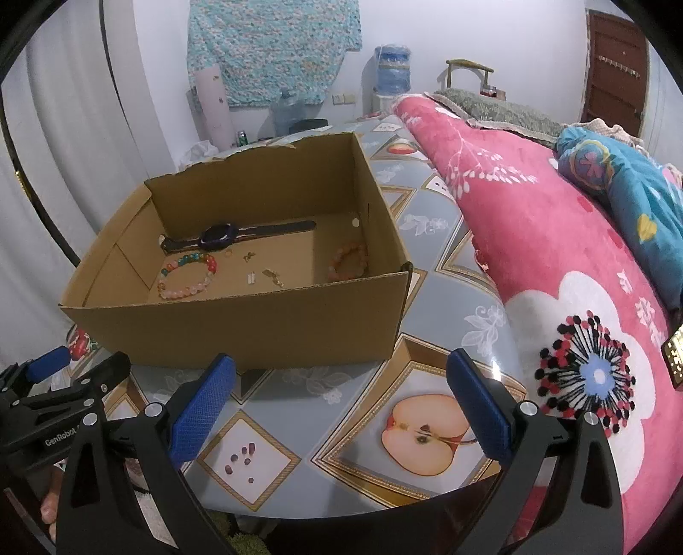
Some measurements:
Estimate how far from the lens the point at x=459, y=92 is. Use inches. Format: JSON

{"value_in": 23.0}

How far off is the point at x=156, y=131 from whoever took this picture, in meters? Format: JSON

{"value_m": 1.200}

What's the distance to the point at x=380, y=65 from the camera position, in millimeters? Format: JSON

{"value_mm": 1336}

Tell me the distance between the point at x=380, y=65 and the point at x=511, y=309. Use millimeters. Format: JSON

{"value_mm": 1884}

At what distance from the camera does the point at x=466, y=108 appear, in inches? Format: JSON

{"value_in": 21.4}

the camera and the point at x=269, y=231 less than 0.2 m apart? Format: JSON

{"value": false}

